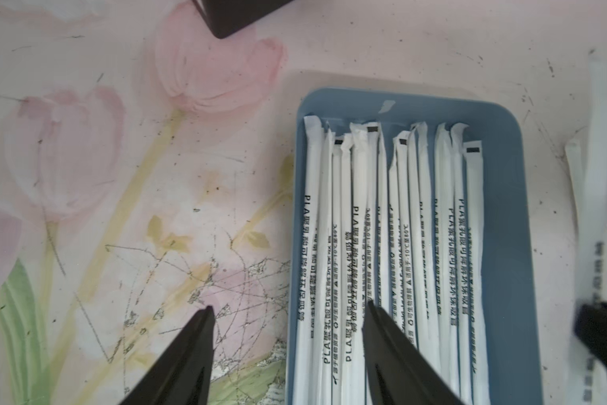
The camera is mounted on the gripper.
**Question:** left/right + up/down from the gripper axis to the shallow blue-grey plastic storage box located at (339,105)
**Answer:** In the gripper's own frame, pointing the fingers straight at the shallow blue-grey plastic storage box located at (339,105) calls for a shift of 0.040 metres right and 0.036 metres up.

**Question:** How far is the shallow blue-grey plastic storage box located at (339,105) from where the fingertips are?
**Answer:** Right now, the shallow blue-grey plastic storage box is 0.166 metres from the gripper tips.

